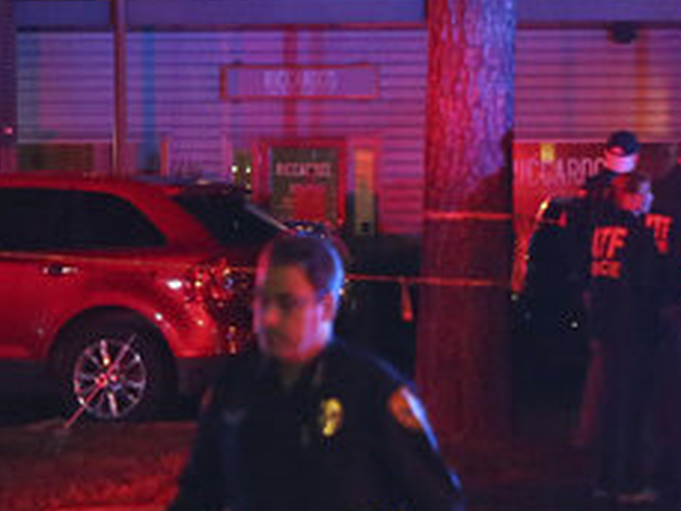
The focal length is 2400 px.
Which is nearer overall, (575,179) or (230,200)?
(230,200)

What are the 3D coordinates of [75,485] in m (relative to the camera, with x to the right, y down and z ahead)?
(-1.44, 1.25, 13.03)

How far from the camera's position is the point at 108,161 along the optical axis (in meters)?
24.5

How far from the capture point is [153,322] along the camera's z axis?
50.9 feet

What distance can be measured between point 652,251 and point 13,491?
3.67 m

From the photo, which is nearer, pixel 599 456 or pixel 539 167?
pixel 599 456

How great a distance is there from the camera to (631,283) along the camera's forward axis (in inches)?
484

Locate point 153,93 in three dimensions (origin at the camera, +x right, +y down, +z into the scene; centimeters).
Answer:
(-192, -166, 2451)

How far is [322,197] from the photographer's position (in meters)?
24.5

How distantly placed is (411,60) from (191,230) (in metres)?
9.22

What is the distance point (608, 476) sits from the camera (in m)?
12.6

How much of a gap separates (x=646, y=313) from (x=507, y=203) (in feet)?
6.09

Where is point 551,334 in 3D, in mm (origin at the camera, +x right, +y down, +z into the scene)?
(1520, 566, 17358)

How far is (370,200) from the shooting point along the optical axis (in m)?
24.6

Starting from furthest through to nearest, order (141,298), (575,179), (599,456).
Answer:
(575,179) → (141,298) → (599,456)

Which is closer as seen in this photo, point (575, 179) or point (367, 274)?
point (367, 274)

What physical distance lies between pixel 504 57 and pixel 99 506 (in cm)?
357

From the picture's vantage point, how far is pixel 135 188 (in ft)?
51.5

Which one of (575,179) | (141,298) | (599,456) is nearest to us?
(599,456)

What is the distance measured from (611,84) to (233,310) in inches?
384

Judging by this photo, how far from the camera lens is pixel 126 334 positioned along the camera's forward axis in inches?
616

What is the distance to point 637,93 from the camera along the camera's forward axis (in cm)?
2432

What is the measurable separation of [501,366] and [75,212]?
335 cm
